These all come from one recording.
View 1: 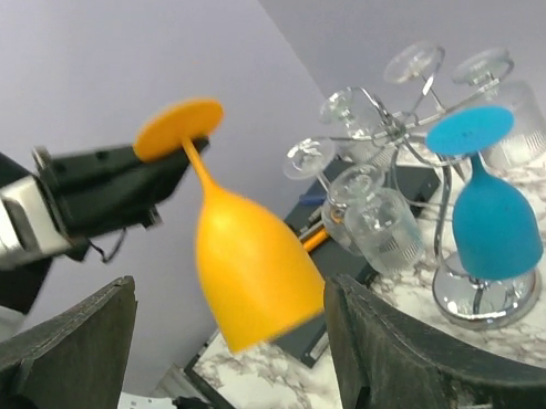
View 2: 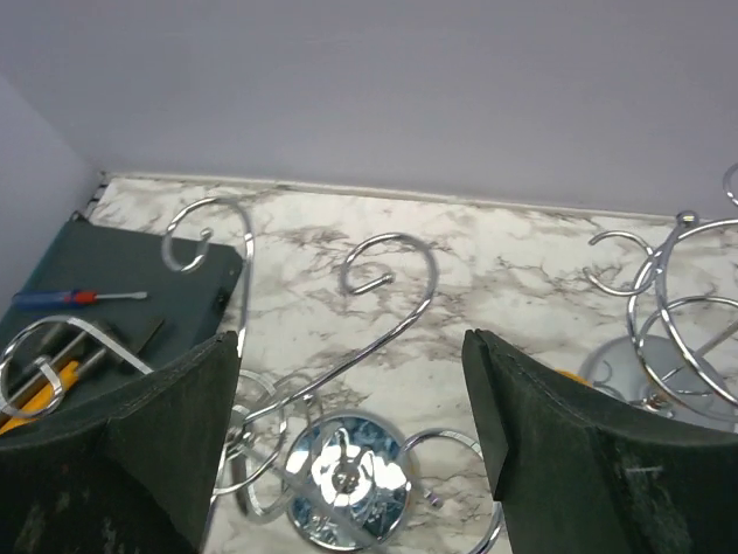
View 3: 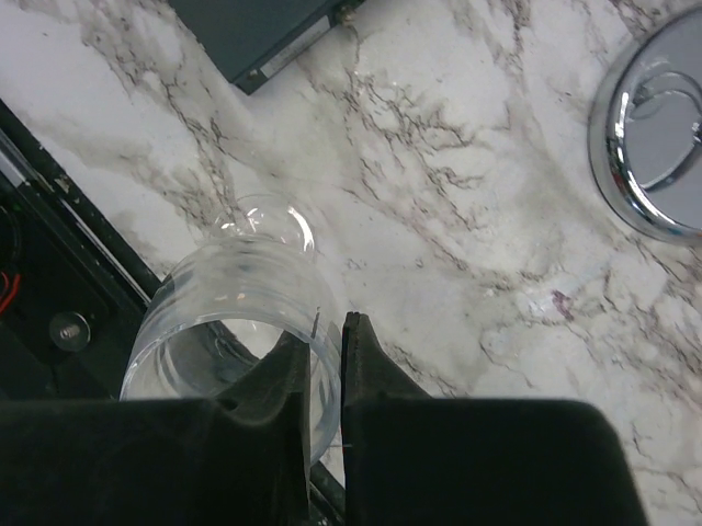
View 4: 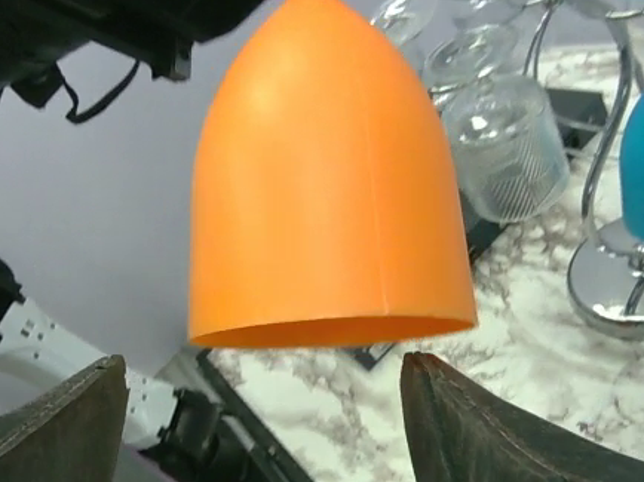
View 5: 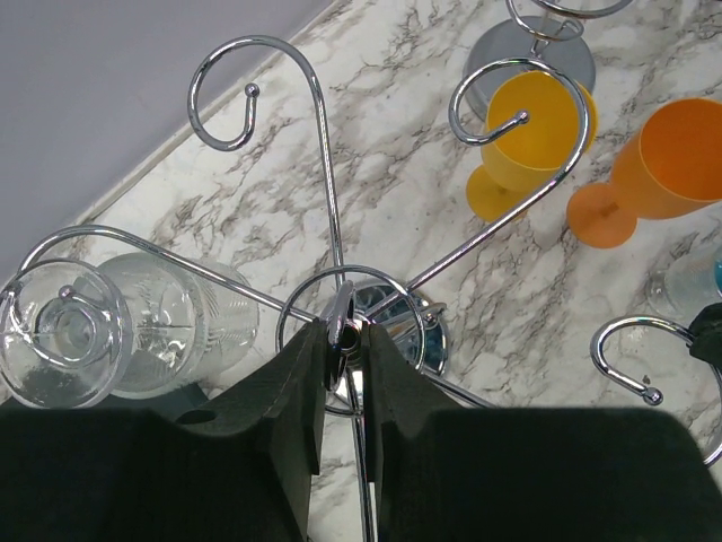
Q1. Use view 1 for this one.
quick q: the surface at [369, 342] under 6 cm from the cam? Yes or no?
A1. no

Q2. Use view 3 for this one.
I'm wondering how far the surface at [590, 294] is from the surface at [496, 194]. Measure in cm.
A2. roughly 9.5 cm

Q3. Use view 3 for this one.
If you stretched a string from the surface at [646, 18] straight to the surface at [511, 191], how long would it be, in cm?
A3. roughly 13.2 cm

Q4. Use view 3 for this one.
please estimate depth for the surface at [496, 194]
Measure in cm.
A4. roughly 28.5 cm

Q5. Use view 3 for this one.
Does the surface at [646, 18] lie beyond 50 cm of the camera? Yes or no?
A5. no

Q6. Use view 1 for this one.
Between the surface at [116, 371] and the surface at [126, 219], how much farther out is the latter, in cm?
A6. roughly 24.2 cm

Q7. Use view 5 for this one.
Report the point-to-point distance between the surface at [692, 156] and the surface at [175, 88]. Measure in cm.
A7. roughly 52.8 cm

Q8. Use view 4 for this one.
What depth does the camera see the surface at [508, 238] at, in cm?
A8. roughly 71.7 cm

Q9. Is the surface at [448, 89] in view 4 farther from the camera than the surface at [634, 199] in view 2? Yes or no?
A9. no

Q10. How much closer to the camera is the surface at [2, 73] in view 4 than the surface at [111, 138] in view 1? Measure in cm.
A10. 54.1 cm

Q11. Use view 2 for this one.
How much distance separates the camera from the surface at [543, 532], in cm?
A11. roughly 8.7 cm

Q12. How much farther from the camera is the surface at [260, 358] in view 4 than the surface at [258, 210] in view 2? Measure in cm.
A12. 12.3 cm

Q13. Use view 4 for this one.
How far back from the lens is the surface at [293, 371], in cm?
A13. roughly 76.0 cm

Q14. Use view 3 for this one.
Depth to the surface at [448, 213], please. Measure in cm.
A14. roughly 28.8 cm

